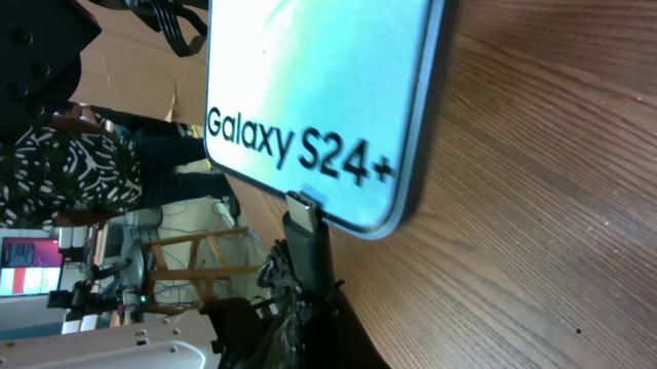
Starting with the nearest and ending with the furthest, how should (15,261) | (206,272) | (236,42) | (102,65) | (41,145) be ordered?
(236,42) < (102,65) < (41,145) < (206,272) < (15,261)

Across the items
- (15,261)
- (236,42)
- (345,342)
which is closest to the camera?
(345,342)

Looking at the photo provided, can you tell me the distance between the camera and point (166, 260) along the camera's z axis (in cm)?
259.0

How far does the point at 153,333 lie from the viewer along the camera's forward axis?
306 mm

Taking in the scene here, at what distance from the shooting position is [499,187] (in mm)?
294

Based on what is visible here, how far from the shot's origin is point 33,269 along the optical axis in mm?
2673

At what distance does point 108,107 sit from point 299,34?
749 mm

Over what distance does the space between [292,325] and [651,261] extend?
26.7 centimetres

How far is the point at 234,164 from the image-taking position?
0.10 m

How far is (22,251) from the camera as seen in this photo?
255.5 centimetres

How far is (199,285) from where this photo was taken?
92.89 inches

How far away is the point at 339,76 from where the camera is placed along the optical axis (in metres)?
0.07

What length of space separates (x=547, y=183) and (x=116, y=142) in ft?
5.95

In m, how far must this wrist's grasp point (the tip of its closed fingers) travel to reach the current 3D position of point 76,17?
0.17

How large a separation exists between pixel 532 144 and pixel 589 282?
113mm

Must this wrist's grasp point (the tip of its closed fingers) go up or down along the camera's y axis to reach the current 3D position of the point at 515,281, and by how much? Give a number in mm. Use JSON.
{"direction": "down", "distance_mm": 48}

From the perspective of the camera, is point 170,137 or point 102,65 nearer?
point 102,65

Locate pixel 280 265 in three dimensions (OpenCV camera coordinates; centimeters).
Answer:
(-6.8, 12.7, 51.0)

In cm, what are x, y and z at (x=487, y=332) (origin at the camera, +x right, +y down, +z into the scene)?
(14.3, 13.2, 29.1)

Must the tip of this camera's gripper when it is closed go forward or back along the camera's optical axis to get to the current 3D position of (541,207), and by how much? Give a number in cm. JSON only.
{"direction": "forward", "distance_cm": 17.2}

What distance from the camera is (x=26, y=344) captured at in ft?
0.85

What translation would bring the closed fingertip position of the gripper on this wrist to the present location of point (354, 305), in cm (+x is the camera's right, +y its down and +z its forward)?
(3.7, 12.0, 32.3)

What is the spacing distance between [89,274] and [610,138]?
178.9 cm

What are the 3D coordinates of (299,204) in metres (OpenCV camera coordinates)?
(-0.006, 0.005, 0.073)

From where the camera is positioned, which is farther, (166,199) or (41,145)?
(166,199)

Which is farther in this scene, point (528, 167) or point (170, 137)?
point (170, 137)

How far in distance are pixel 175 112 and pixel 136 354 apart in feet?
1.92
